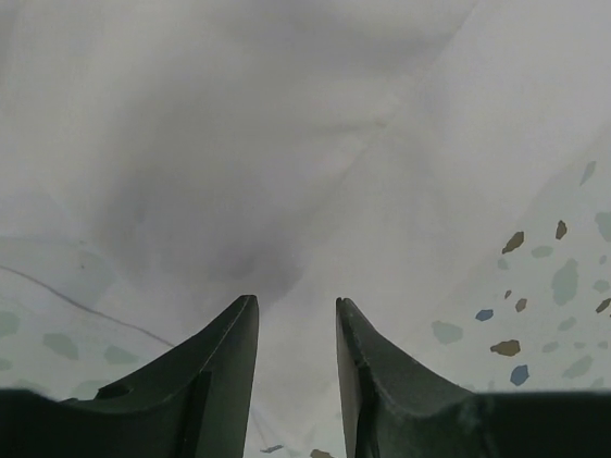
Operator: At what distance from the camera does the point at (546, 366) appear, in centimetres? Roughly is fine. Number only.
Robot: 24
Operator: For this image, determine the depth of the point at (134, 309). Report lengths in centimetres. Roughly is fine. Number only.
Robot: 18
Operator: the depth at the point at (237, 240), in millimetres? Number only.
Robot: 177
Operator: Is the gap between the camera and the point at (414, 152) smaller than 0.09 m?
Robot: no
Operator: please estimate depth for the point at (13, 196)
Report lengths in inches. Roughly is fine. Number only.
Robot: 6
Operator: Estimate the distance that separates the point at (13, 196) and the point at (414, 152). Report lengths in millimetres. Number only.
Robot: 153
